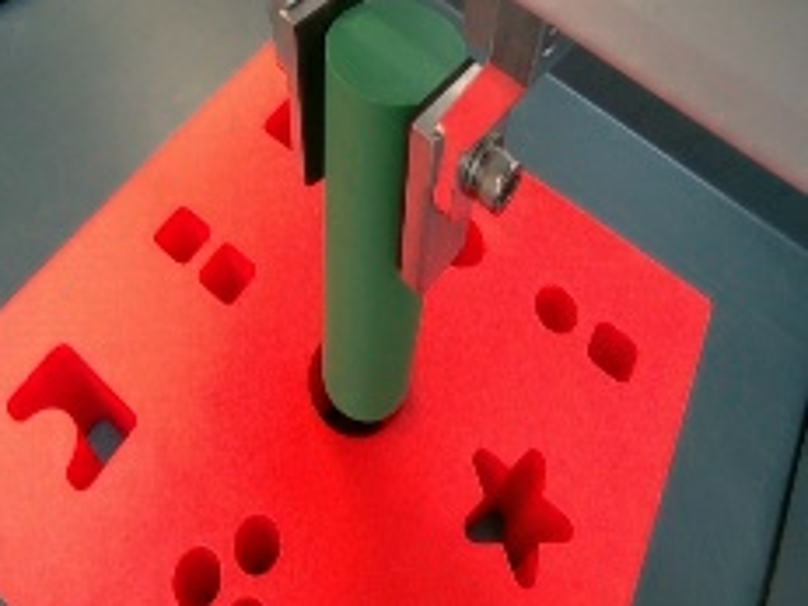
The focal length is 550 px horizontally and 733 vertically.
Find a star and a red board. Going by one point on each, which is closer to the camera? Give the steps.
Star: pixel (515, 513), depth ≈ 21.8 cm
Red board: pixel (243, 576), depth ≈ 17.3 cm
Depths: 17.3 < 21.8
Closer: red board
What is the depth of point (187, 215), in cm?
23.5
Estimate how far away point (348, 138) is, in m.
0.123
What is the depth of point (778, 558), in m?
0.232
